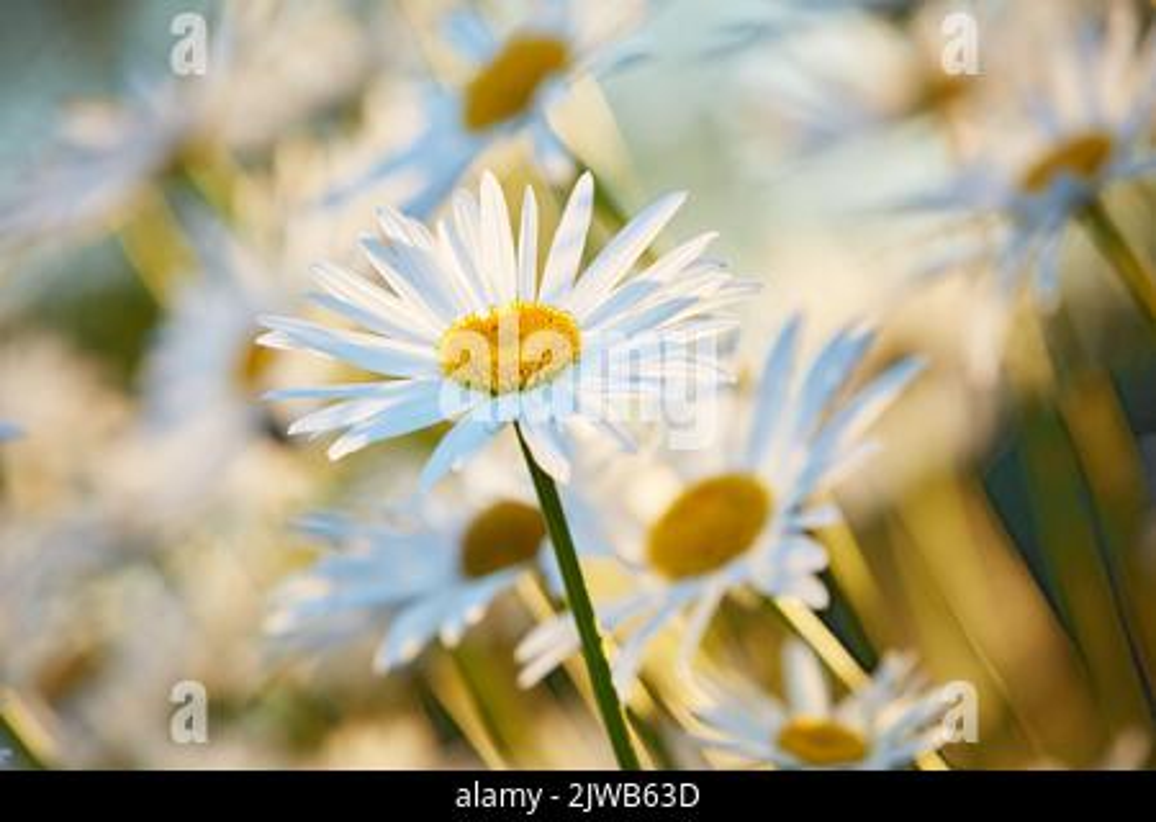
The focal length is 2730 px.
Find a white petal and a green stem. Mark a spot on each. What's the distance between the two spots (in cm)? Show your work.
White petal: at (350, 348), depth ≈ 32.4 cm
Green stem: at (581, 612), depth ≈ 30.2 cm
Gap in the image plane ≈ 4.0 cm
Depth gap = 32.4 − 30.2 = 2.2 cm
Distance = √(gap in the image plane² + depth gap²) = √(4.0² + 2.2²) = 4.6 cm
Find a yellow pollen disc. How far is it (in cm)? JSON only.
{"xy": [509, 348], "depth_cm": 32.9}
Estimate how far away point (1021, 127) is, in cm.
44.6
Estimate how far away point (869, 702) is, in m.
0.377
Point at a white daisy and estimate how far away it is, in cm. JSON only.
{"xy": [509, 330], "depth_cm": 33.2}
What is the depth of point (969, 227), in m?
0.426
